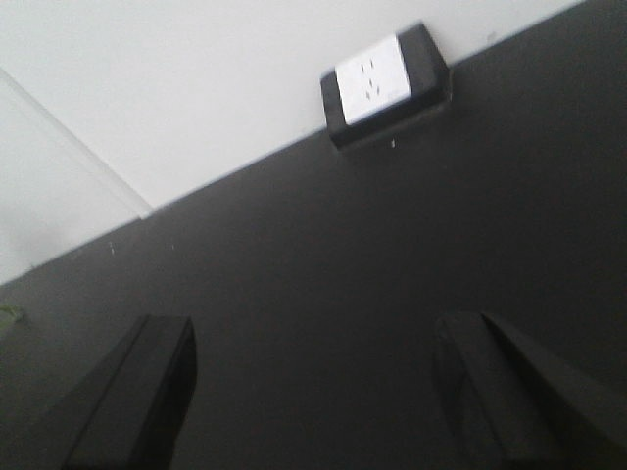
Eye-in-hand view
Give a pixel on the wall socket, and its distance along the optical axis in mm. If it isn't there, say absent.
(377, 84), 583 mm
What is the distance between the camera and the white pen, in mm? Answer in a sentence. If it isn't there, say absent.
absent
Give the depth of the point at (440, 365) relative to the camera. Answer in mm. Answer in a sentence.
I'd say 109 mm.
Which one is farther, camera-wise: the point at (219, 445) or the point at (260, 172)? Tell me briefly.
The point at (260, 172).
